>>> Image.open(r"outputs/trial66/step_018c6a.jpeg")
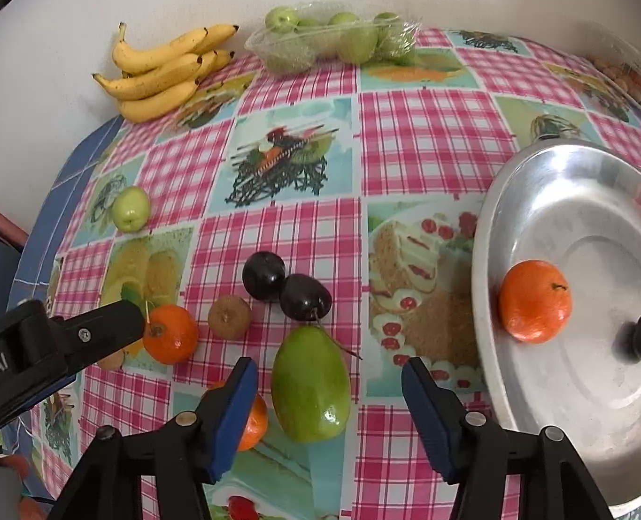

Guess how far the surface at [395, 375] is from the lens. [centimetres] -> 13.4 cm
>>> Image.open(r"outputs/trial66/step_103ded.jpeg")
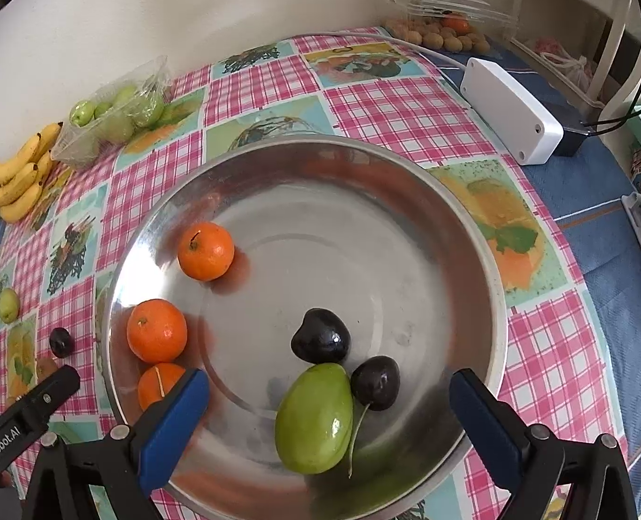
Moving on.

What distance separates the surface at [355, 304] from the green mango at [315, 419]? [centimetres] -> 7.2 cm
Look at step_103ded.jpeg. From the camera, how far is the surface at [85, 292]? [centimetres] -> 20.1 cm
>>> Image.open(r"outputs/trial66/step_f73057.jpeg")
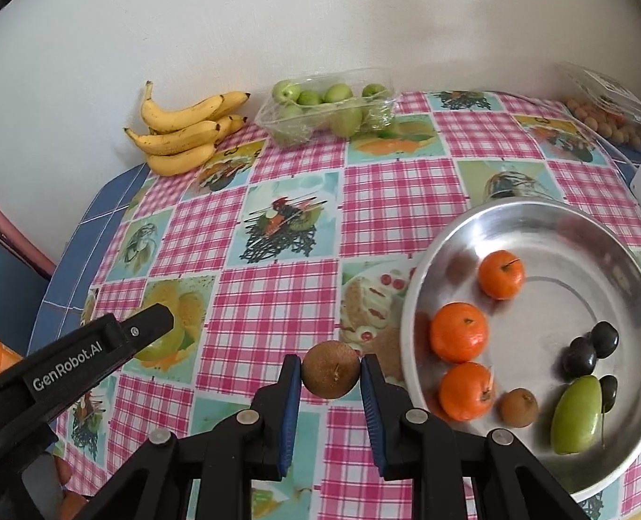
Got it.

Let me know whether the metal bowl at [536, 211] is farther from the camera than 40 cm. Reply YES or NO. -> NO
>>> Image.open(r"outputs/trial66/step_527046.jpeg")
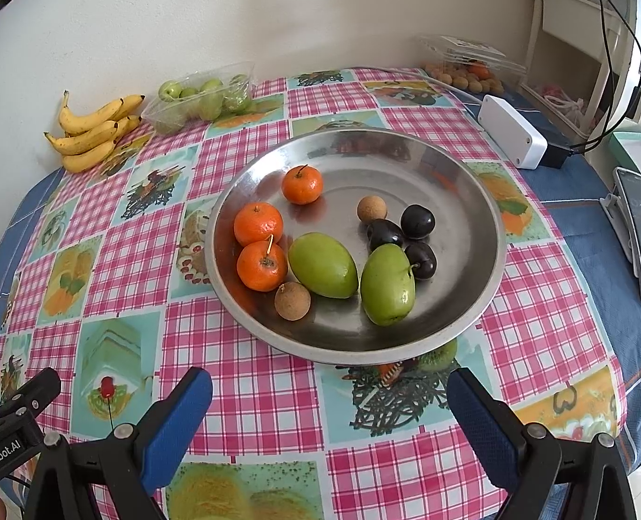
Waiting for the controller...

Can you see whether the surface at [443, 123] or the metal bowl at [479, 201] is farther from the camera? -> the surface at [443, 123]
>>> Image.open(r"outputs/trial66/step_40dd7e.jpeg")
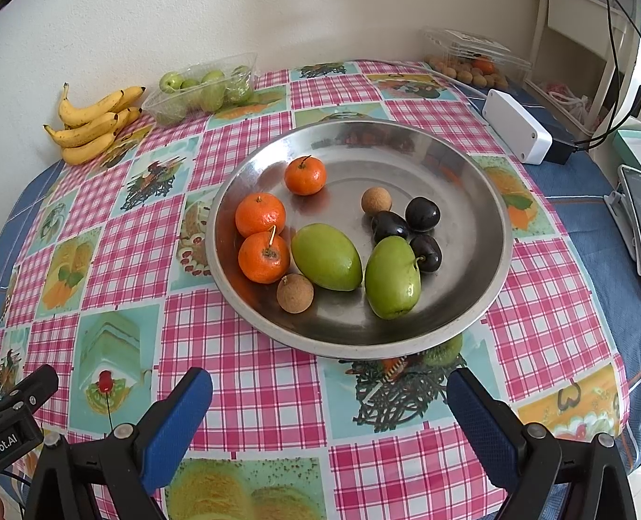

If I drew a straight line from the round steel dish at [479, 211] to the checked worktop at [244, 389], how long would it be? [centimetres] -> 22.7 cm
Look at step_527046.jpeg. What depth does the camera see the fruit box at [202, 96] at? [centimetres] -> 35.3 cm
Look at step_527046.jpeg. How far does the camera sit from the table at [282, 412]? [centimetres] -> 16.7 cm
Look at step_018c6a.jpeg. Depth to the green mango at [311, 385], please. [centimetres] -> 11.3 cm
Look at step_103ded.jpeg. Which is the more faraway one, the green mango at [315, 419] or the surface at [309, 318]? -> the surface at [309, 318]
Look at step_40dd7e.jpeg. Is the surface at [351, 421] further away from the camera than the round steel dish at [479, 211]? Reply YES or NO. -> NO
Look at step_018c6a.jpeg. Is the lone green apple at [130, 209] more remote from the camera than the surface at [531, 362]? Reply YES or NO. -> YES
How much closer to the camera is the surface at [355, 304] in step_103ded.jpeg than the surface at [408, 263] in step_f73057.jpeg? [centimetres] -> 6.9 cm
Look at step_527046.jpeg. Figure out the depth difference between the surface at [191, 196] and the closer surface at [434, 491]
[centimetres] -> 17.5 cm
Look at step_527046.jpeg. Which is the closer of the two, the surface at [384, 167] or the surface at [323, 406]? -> the surface at [323, 406]
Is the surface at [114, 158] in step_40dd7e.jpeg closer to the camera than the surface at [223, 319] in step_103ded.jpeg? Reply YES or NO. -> NO
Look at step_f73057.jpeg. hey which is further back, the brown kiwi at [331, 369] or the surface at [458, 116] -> the surface at [458, 116]
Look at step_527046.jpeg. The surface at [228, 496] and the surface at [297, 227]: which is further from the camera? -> the surface at [297, 227]
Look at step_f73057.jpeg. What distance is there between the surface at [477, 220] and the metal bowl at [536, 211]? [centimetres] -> 6.2 cm
